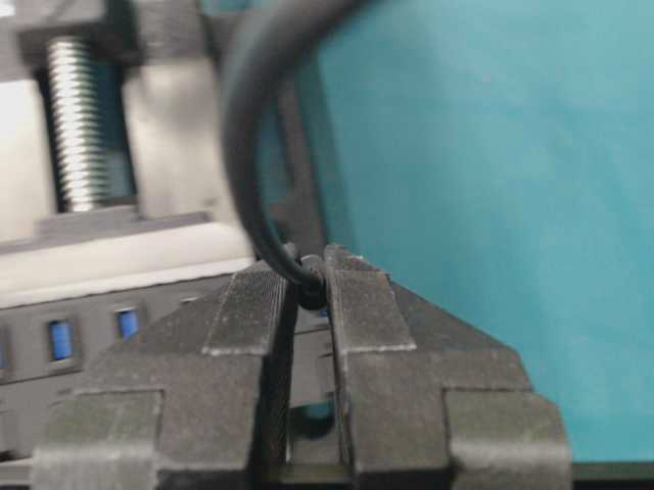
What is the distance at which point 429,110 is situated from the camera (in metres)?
0.287

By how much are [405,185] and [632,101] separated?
0.369ft

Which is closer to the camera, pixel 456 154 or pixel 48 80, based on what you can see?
pixel 48 80

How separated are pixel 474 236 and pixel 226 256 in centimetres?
11.6

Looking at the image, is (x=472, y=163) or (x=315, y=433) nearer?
(x=315, y=433)

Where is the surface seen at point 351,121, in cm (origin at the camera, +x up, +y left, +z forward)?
(5.6, -1.2, 28.3)

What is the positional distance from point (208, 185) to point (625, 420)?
19.4cm

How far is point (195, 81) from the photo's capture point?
0.814ft

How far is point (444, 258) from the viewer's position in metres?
0.277

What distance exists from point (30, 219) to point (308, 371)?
4.39 inches

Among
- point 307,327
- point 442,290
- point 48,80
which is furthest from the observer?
point 442,290

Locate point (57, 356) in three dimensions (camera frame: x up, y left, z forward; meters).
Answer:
(-0.032, 0.081, 0.203)

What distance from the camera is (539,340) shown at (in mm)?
276

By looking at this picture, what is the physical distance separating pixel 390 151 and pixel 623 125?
0.107 metres

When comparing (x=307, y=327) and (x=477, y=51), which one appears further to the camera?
(x=477, y=51)

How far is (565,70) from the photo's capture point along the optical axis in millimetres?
297

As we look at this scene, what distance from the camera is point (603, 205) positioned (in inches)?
11.36

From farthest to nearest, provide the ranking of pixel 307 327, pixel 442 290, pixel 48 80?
1. pixel 442 290
2. pixel 48 80
3. pixel 307 327

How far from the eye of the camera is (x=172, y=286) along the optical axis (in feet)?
0.691

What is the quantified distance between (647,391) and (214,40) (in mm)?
229

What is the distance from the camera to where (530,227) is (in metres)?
0.283

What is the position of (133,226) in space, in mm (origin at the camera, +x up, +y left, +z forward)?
(9, 62, 216)

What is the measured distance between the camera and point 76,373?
7.97 inches
